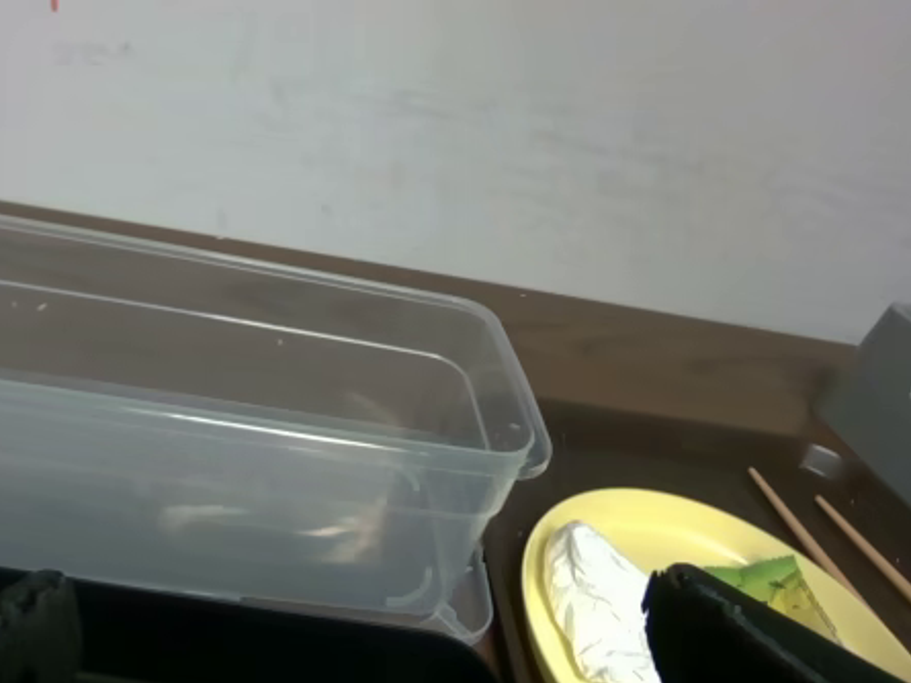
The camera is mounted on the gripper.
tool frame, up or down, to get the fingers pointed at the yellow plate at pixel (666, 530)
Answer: down
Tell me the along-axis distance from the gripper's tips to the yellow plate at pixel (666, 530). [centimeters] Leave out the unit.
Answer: 22
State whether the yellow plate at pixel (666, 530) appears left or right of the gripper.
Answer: right
